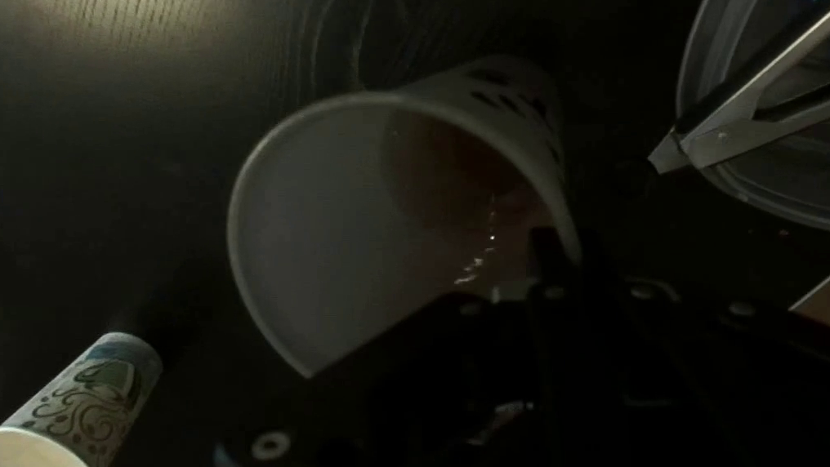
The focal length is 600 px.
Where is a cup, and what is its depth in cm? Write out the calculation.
Position in the image: (53, 444)
Opposite edges: (49, 382), (112, 458)
Size in pixels = √((112 − 49)² + (458 − 382)²) = 99 px
True size ≈ 7.4 cm
Distance from the camera = focal length × true size / size in pixels = 600 × 7.4 / 99 = 44.8 cm
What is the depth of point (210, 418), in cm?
56.1
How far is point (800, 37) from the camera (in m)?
0.213
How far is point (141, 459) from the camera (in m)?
0.613
